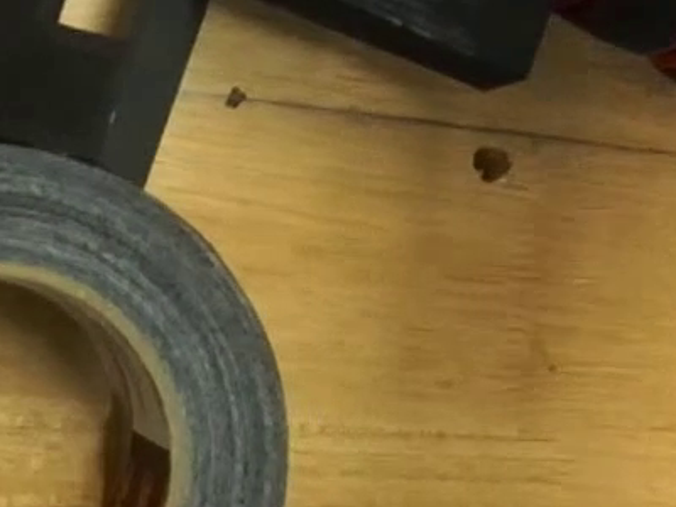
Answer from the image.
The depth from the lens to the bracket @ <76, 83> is 0.246 m.
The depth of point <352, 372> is 0.318 m.
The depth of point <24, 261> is 0.241 m.
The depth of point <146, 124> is 0.268 m.
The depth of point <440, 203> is 0.327 m.
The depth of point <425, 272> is 0.326 m.
